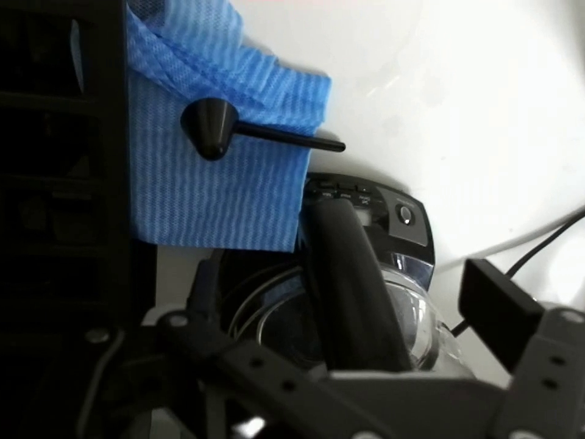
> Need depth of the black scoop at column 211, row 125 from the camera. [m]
It's roughly 0.261 metres from the lens.
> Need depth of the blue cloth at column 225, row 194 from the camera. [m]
It's roughly 0.301 metres from the lens.
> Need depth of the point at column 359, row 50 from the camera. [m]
It's roughly 0.285 metres from the lens.
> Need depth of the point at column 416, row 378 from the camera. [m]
It's roughly 0.098 metres from the lens.
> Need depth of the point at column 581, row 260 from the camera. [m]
It's roughly 0.416 metres from the lens.
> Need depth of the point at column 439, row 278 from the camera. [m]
It's roughly 0.402 metres from the lens.
